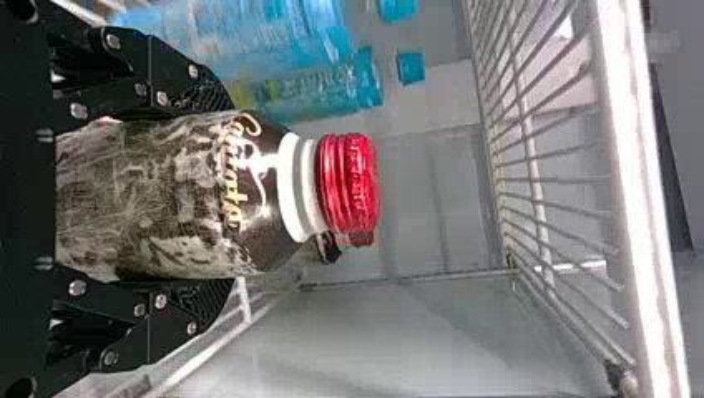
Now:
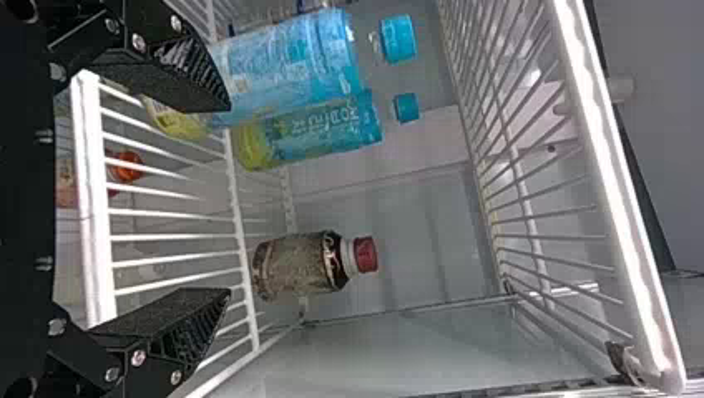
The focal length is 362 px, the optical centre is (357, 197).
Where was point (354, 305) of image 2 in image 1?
[351, 269]
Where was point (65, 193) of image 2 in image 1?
hidden
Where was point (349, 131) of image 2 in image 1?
[345, 95]
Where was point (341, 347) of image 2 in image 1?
[332, 319]
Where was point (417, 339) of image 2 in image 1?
[410, 316]
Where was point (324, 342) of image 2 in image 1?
[317, 311]
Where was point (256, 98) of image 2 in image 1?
[230, 64]
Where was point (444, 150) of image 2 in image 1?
[453, 111]
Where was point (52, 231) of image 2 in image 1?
on the gripper
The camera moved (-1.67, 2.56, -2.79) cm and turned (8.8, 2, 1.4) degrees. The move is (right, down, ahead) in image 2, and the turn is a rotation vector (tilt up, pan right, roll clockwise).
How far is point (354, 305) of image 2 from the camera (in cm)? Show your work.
Match in image 1: (351, 269)
Lens distortion: small
Without the rotation = (351, 269) rotated by (-8.8, -2, -1.4) degrees = (340, 330)
Parallax in y = 330 - 305 = 25 px
Pixels from centre = 330 - 197 = 133 px
Depth = (focal length * move down - pixels from centre * move ahead) / parallax = (362 * 2.56 - 133 * (-2.79)) / 25 = (926.72 - (-371.07)) / 25 = 1297.79 / 25 = 51.9 cm
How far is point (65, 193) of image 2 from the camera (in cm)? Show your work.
Match in image 1: hidden, so can't triangulate
Depth: about 43.6 cm
